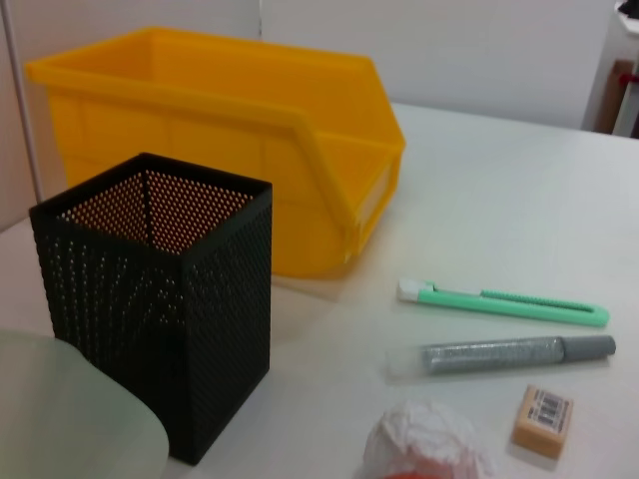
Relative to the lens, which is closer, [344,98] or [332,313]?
[332,313]

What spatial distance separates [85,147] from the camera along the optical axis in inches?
16.11

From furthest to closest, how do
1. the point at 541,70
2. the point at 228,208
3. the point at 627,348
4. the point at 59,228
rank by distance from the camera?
the point at 541,70
the point at 627,348
the point at 228,208
the point at 59,228

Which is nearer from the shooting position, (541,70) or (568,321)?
(568,321)

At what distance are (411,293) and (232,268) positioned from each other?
0.546ft

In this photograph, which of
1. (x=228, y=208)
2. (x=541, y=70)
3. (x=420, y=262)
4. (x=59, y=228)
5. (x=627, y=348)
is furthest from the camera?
(x=541, y=70)

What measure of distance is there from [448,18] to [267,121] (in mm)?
458

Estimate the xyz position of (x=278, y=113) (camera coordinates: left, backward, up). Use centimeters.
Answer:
(1.9, -33.8, 7.2)

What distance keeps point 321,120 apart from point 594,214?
0.829 feet

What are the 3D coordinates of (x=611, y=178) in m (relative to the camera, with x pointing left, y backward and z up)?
(-0.292, -0.602, 0.063)

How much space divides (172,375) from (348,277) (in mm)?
192

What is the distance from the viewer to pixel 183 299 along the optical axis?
0.741 feet

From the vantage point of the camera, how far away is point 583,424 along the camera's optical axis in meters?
0.313

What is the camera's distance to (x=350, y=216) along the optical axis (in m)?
0.351

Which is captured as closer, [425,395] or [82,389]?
[82,389]

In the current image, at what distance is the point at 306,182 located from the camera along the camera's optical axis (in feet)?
1.163

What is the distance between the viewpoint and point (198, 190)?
0.293 meters

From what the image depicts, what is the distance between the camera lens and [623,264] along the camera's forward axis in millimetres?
457

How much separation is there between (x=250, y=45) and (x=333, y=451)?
314 mm

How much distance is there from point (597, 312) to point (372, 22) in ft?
1.591

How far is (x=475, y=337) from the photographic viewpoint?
369 mm

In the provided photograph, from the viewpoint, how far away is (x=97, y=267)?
0.235 m

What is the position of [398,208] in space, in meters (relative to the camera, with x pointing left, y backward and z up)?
(-0.073, -0.519, 0.029)
